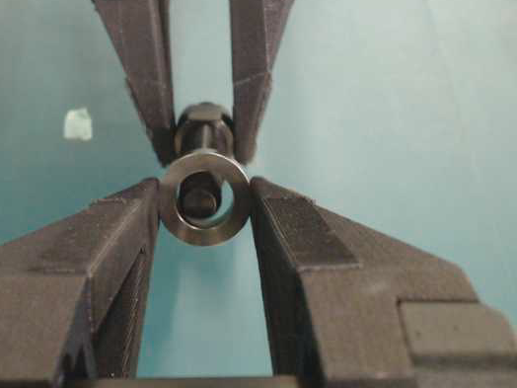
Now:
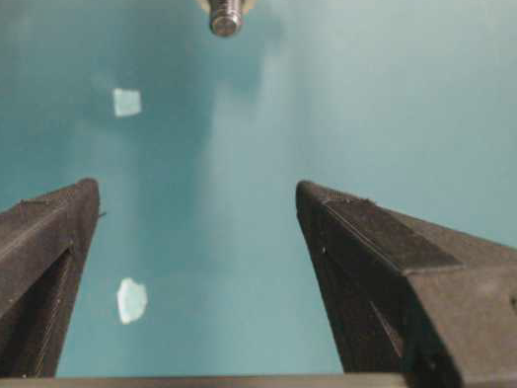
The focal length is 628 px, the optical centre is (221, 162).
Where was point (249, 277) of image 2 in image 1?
out of view
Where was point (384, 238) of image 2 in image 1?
on the gripper
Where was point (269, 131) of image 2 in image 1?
[245, 361]
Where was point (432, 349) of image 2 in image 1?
on the gripper
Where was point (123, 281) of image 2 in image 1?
out of view
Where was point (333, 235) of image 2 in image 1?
on the gripper
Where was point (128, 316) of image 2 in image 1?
out of view
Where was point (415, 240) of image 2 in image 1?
on the gripper
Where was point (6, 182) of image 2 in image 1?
out of view
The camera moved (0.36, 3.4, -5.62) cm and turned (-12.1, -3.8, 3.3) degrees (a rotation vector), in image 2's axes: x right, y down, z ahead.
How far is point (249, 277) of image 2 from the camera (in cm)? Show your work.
Same point in image 1: out of view, so can't triangulate
Depth by eye ≈ 25.6 cm
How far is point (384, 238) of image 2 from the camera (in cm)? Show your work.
Same point in image 1: it moves with the camera, so can't triangulate
Depth by eye ≈ 9.9 cm
